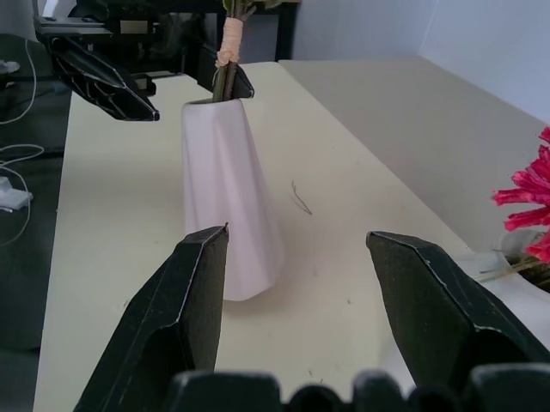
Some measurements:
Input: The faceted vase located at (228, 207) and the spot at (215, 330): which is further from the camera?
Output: faceted vase located at (228, 207)
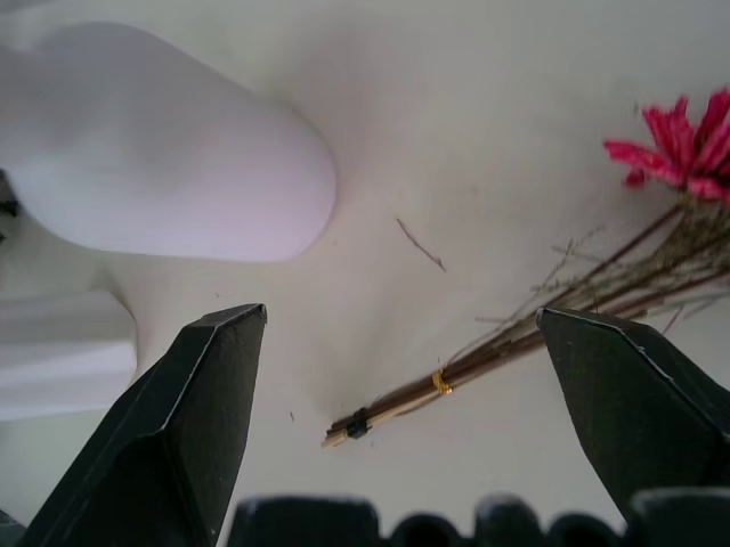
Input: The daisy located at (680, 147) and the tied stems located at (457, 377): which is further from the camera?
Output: tied stems
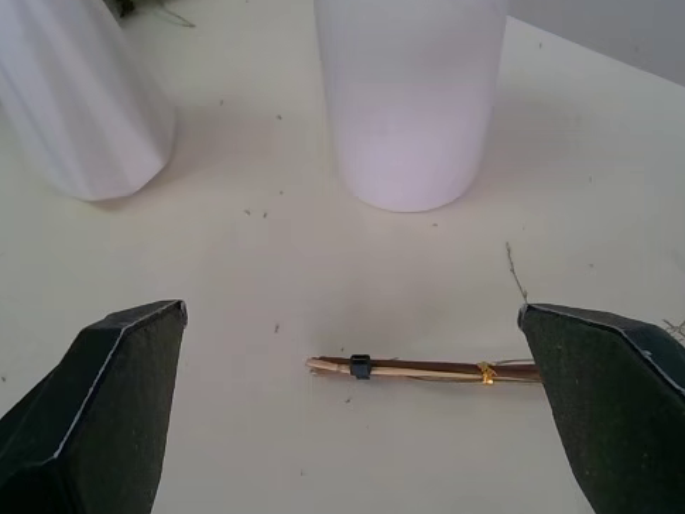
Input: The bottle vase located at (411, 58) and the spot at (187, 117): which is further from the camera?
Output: spot at (187, 117)
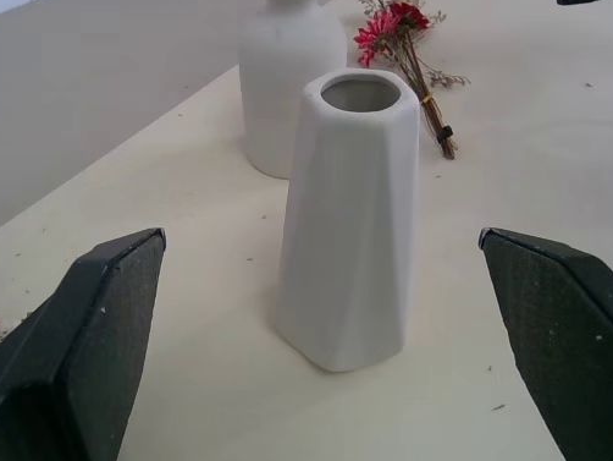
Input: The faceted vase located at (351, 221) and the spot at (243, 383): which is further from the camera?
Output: spot at (243, 383)
